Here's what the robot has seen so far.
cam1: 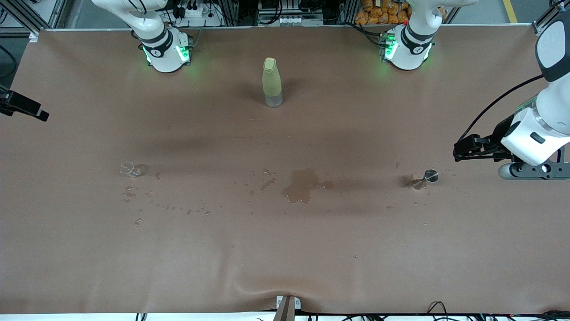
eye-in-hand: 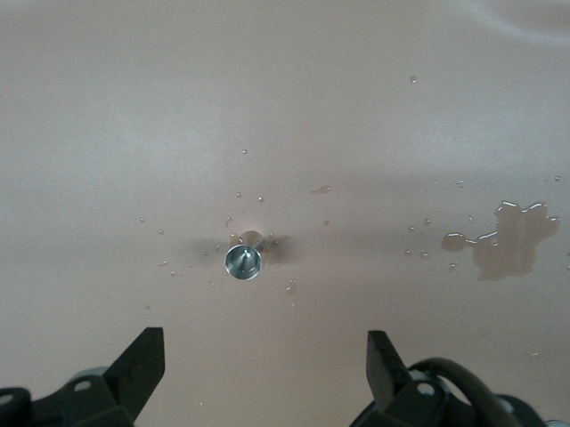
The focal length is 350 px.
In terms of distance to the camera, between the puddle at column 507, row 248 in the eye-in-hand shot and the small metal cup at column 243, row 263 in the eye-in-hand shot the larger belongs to the puddle.
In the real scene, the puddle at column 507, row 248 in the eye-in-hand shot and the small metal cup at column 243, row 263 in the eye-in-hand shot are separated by forty-four centimetres, point to point.
